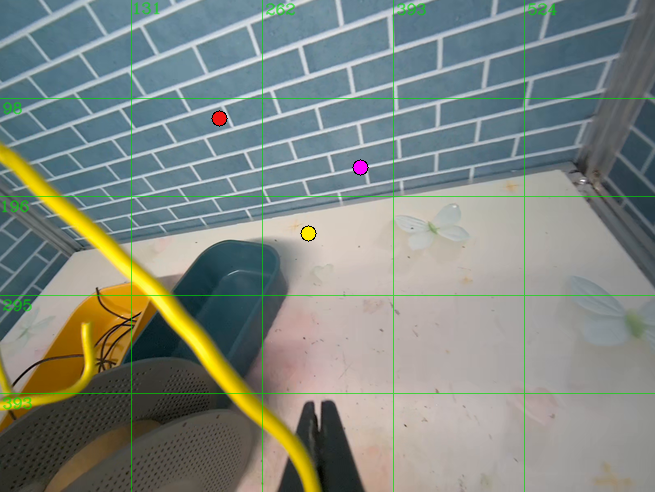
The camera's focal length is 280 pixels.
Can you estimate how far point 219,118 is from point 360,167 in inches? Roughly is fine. Roughly 10 inches in a straight line.
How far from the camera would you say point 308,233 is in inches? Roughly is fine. It's about 21 inches away.
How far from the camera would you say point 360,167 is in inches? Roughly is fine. I'd estimate 21 inches.
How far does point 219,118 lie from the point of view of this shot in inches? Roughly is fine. Estimated at 19 inches.
